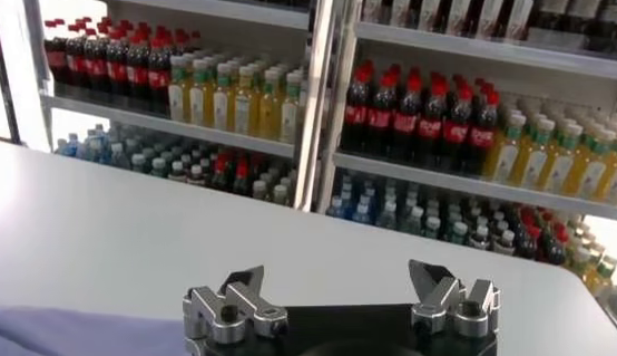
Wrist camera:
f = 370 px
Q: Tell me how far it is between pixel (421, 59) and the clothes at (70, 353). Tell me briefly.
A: About 1242 mm apart.
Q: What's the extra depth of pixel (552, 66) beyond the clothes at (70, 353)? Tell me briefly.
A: 574 mm farther.
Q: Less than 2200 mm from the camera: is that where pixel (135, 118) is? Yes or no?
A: Yes
